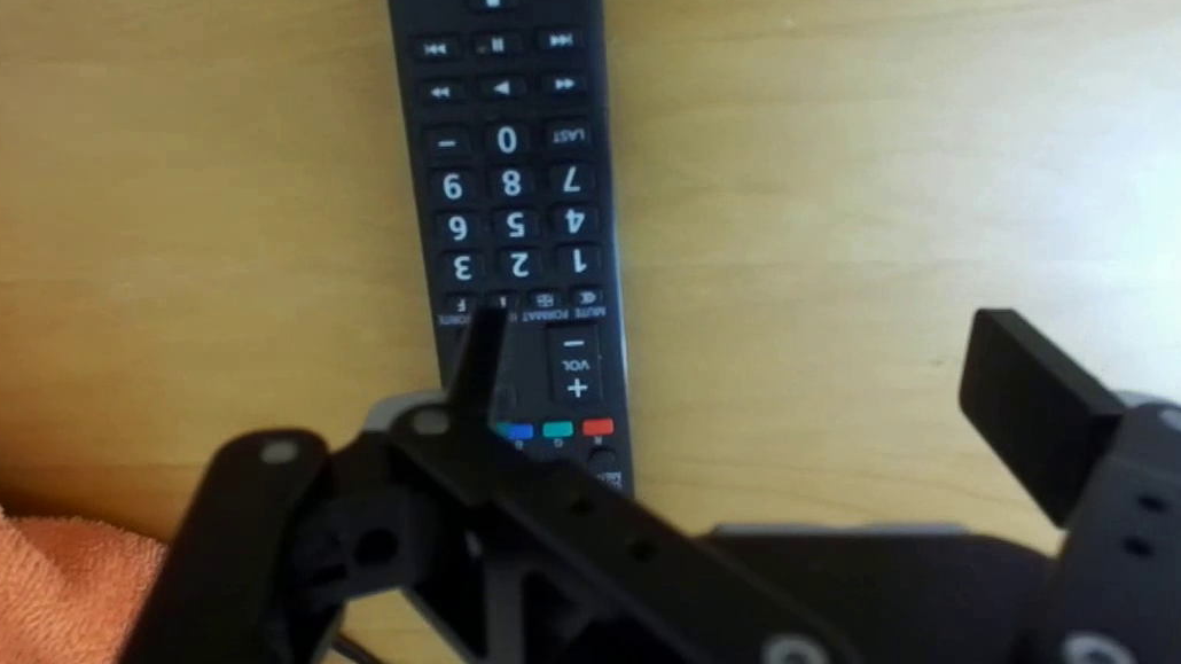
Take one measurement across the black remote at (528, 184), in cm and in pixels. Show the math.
True size: about 4.8 cm
Endpoints: (415, 192), (611, 179)
Size in the image = sqrt((611 - 415)^2 + (192 - 179)^2) = 196 px
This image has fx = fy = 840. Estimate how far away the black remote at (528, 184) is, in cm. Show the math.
Distance from the camera = focal length * true size / size in the image = 840 * 4.8 / 196 = 20.6 cm
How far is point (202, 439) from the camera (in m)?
0.260
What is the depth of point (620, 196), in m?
0.231
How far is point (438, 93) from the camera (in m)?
0.197
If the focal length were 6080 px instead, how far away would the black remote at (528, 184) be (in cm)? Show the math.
Distance from the camera = focal length * true size / size in the image = 6080 * 4.8 / 196 = 148.9 cm
